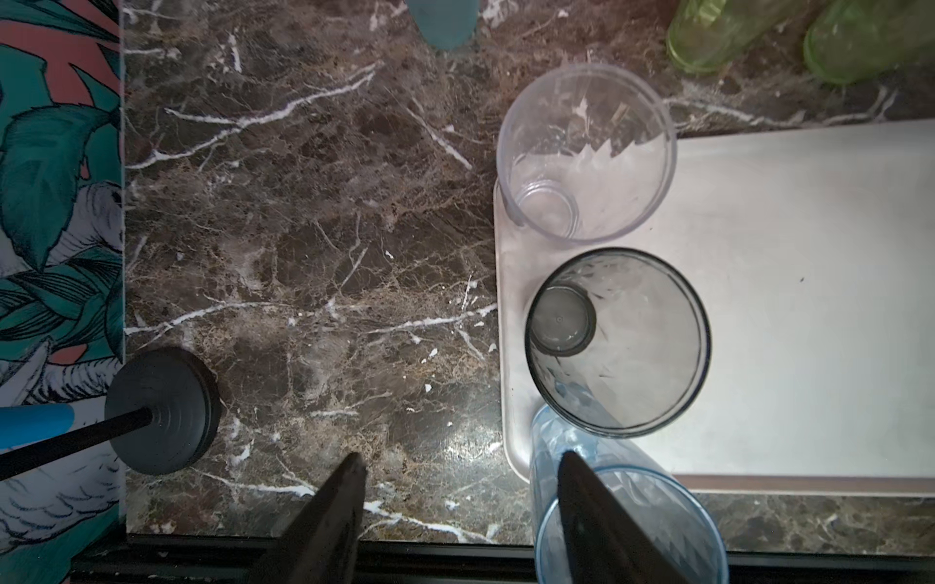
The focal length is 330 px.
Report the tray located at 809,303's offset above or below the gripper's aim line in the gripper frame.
Down: 4.7 centimeters.

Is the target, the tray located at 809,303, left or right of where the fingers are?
Right.

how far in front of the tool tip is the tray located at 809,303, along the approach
17.0 centimeters.

